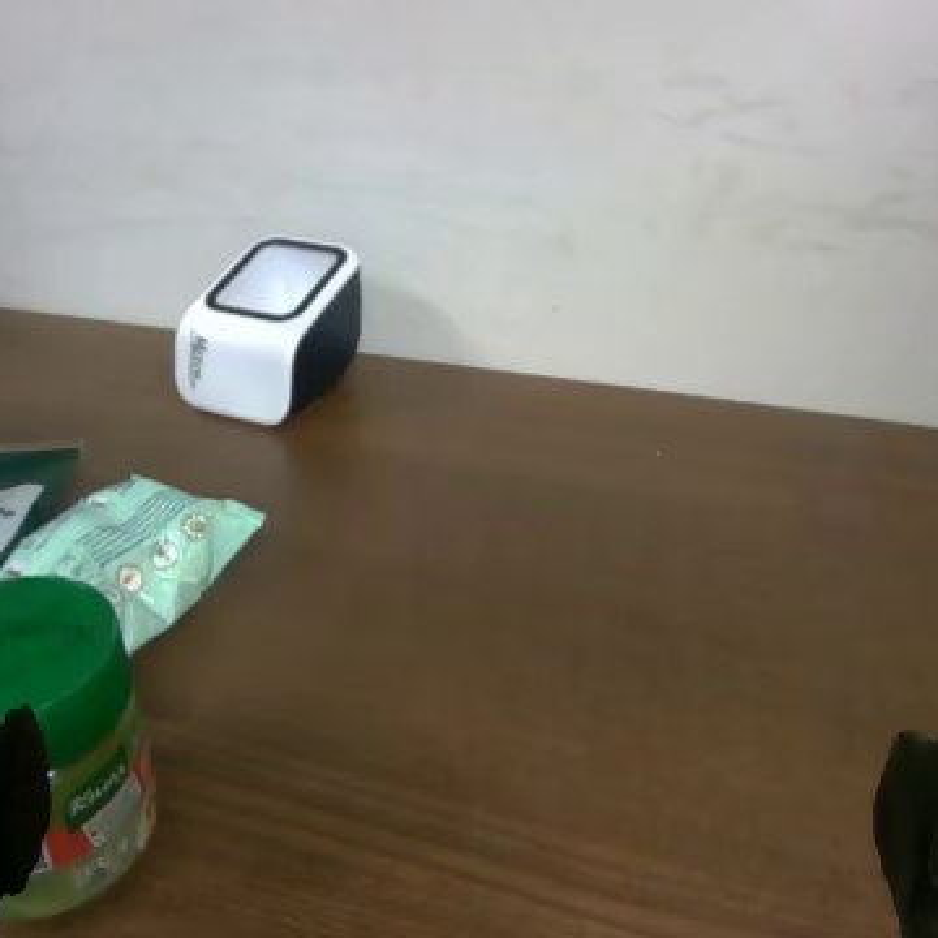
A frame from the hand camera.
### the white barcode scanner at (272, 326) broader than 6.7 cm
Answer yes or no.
Yes.

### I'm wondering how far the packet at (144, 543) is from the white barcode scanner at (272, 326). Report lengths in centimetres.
Approximately 21.1 cm.

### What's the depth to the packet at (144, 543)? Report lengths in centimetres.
Approximately 35.2 cm.

